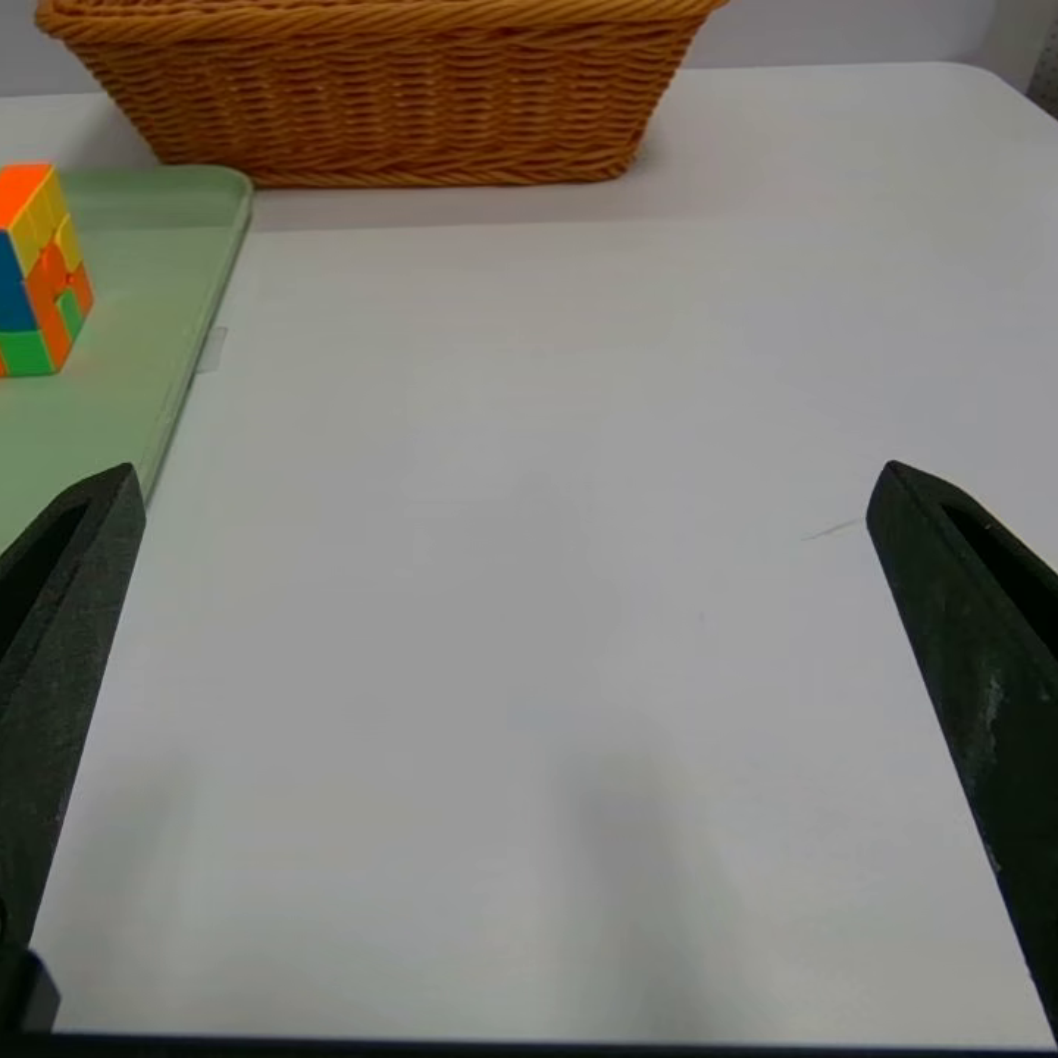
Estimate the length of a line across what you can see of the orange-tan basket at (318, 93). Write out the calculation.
Actual size ≈ 24.1 cm
Opposite edges: (109, 93), (661, 93)
Size in pixels = 661 − 109 = 552 px
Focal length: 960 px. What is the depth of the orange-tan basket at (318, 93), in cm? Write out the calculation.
Distance from the camera = focal length × actual size / size in pixels = 960 × 24.1 / 552 = 41.9 cm
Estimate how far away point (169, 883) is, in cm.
19.5
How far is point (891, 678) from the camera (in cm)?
22.5
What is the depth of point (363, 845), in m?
0.20
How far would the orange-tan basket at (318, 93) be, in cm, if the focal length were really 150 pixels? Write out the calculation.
Distance from the camera = focal length × actual size / size in pixels = 150 × 24.1 / 552 = 6.5 cm
